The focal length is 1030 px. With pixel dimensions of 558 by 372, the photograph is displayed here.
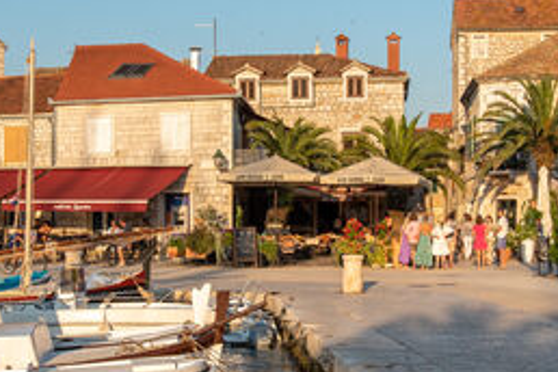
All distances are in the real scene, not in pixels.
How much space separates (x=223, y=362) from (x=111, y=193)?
16.6 m

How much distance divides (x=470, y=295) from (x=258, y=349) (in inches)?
191

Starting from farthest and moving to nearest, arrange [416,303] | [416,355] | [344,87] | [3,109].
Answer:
1. [344,87]
2. [3,109]
3. [416,303]
4. [416,355]

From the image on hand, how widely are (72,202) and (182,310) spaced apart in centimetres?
1663

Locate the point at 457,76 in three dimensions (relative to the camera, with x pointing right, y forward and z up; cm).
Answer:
(867, 5112, 533)

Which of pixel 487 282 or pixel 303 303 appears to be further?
pixel 487 282

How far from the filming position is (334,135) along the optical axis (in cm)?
4538

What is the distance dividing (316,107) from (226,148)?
11.3 metres

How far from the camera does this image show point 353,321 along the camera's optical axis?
1697 cm

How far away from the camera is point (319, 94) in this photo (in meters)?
45.9

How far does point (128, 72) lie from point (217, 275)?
13.5 m

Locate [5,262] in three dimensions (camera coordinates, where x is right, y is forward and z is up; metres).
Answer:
(-6.95, 25.93, -1.95)

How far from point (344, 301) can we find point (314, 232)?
65.1 ft

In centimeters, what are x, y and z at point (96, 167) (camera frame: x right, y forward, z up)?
(-653, 3662, 66)

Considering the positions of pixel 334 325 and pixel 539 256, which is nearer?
pixel 334 325

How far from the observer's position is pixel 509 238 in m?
34.6

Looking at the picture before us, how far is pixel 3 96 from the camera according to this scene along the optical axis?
3927 cm

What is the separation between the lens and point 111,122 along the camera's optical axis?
36.7 meters

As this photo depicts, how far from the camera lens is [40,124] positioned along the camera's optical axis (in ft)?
125

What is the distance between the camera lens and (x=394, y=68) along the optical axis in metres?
48.9

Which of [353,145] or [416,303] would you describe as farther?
[353,145]

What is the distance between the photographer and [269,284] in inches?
959

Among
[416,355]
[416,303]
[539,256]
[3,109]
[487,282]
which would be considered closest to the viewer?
[416,355]
